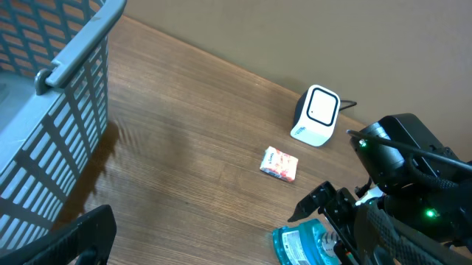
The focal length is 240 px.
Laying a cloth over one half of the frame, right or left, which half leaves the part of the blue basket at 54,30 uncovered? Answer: right
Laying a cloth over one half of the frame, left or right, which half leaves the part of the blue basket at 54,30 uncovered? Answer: right
